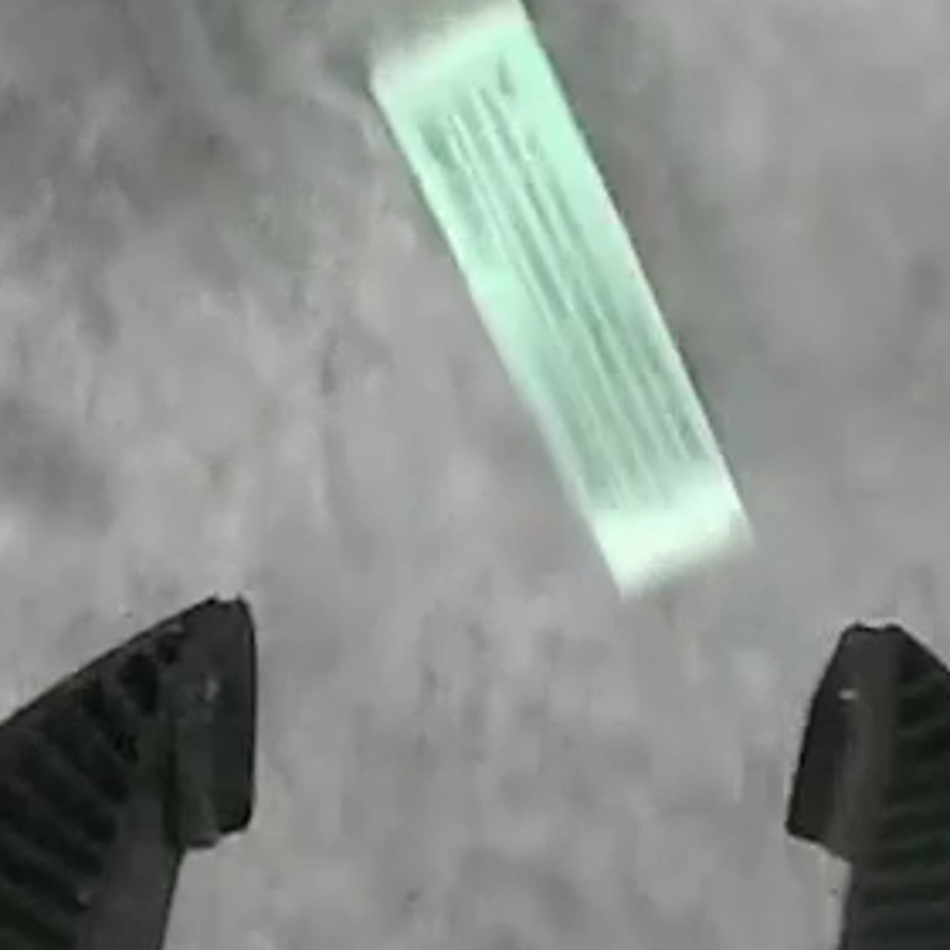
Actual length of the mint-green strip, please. roughly 0.068 m
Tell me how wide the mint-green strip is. roughly 0.018 m
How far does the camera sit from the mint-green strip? roughly 0.165 m
